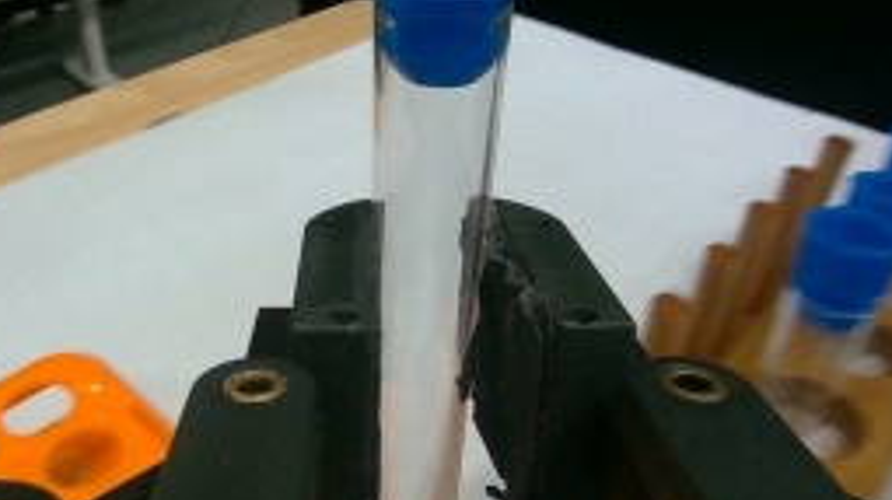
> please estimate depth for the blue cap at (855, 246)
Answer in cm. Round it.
about 13 cm
